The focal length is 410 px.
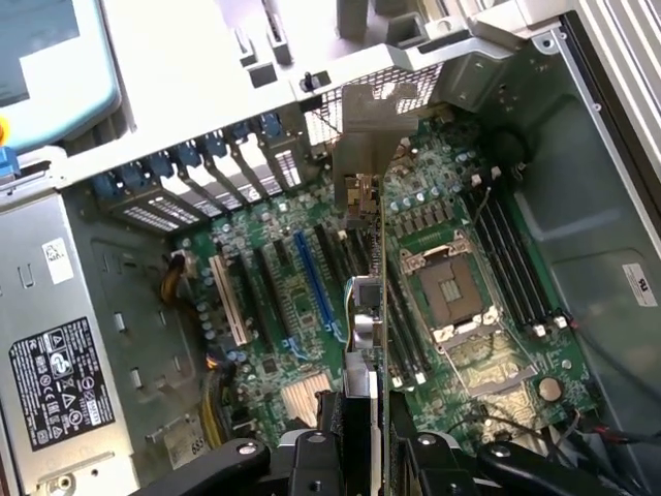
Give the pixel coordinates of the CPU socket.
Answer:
[449,285]

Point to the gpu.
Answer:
(381, 301)

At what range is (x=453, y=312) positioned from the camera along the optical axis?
37.6cm

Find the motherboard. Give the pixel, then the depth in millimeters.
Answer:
(298,310), 384 millimeters

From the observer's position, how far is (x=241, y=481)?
0.085 m

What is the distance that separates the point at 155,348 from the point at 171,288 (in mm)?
49

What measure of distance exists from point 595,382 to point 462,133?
259mm

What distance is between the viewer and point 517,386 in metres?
0.366

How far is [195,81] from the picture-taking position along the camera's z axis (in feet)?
1.424

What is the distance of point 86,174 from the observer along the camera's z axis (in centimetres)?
24.8

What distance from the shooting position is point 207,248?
15.55 inches

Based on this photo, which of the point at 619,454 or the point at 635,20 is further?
the point at 619,454

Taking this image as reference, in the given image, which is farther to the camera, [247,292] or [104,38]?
[104,38]

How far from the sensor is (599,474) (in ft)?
1.182

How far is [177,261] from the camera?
334mm

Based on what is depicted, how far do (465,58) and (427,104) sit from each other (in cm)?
8.6

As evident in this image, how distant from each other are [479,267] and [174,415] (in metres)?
0.289

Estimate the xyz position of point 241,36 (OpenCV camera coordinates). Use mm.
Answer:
(-90, -221, 412)

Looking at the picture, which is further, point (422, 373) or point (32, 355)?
point (422, 373)

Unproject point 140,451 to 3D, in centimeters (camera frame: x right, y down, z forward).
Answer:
(-11.2, 11.8, 23.9)
